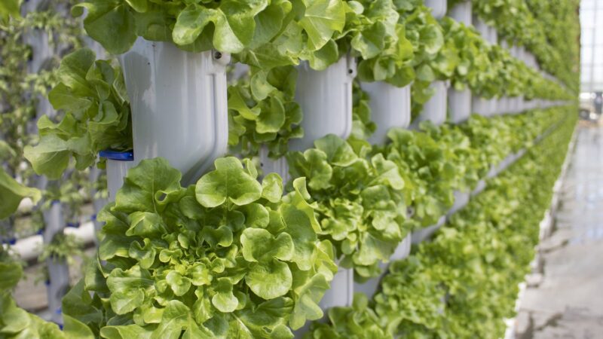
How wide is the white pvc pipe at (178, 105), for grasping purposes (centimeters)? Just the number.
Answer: 11
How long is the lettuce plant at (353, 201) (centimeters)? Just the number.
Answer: 20
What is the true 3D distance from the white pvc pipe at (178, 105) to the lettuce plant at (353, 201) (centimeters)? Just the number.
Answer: 39
